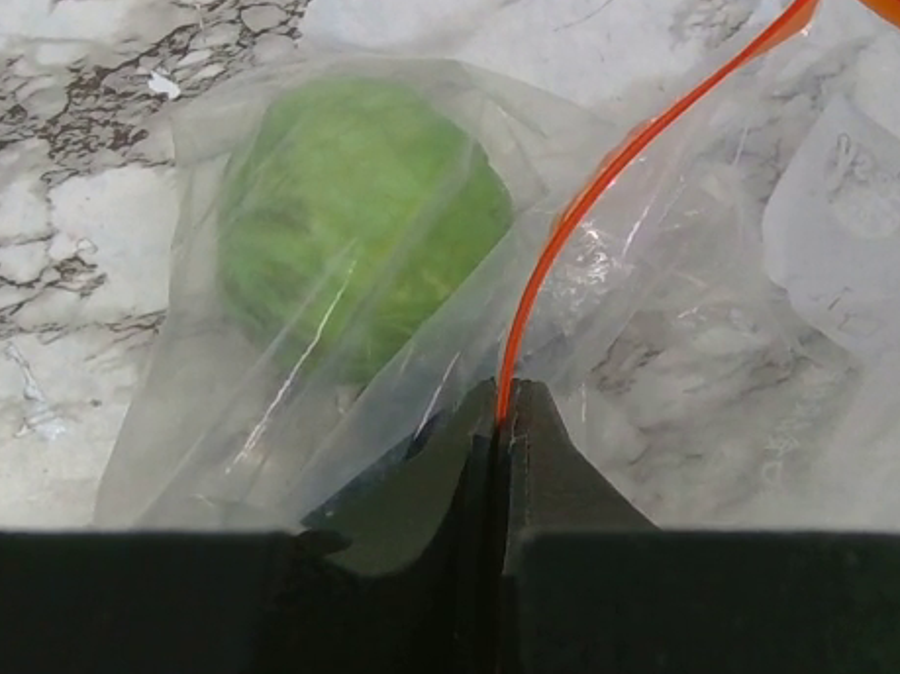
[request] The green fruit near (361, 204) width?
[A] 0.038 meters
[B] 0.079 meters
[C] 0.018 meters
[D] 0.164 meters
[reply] [B] 0.079 meters
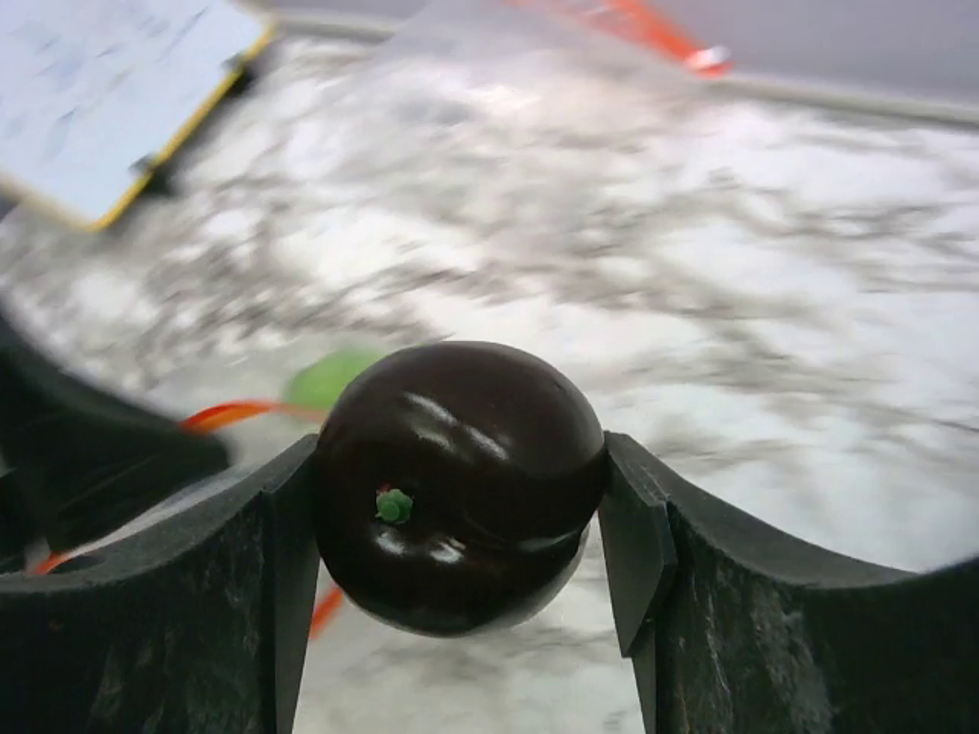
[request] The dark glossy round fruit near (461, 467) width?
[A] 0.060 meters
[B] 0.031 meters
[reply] [A] 0.060 meters
